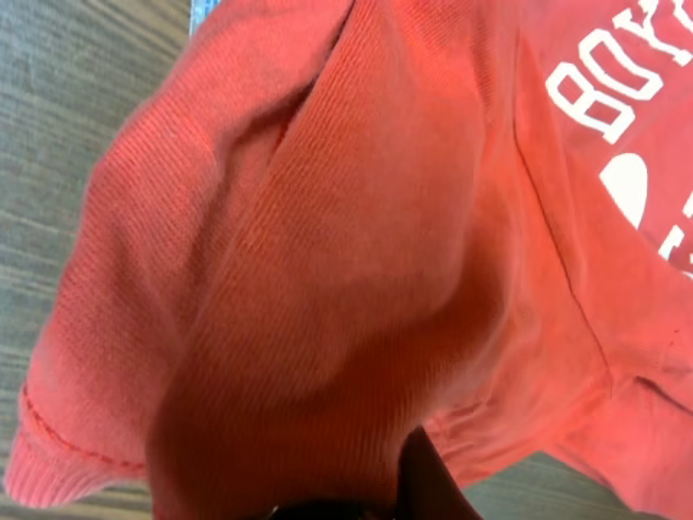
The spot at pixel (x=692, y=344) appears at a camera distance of 0.23 meters.
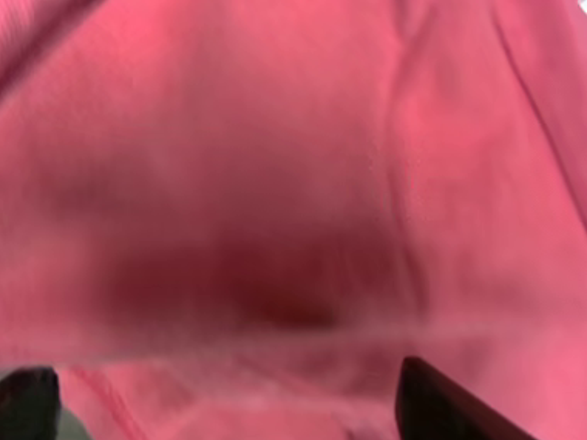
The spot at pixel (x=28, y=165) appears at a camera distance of 0.10 meters.
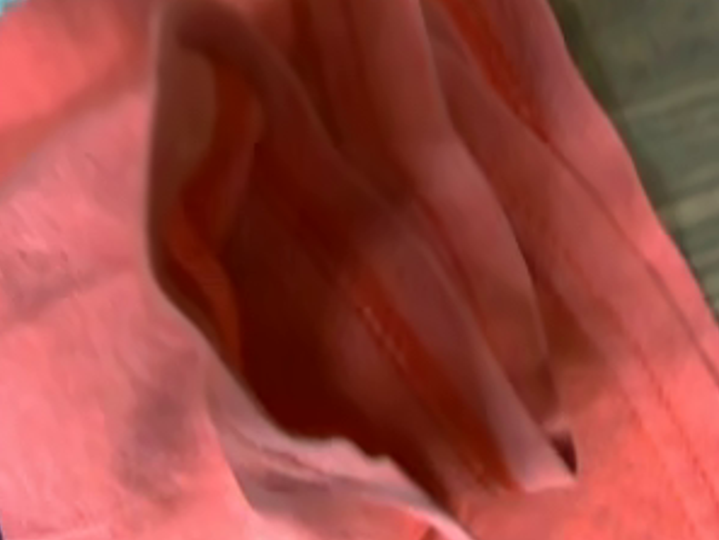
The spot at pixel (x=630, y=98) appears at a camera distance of 0.11 meters.
